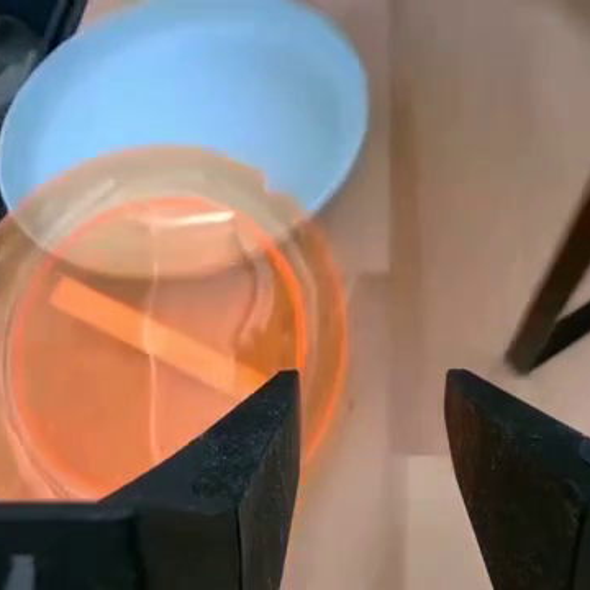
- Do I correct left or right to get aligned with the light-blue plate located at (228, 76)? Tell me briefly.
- From what I can see, left.
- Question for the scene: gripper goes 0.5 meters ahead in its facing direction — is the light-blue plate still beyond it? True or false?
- False.
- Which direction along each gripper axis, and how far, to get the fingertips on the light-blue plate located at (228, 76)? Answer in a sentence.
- Shift 0.068 meters left, 0.068 meters up and 0.228 meters forward.
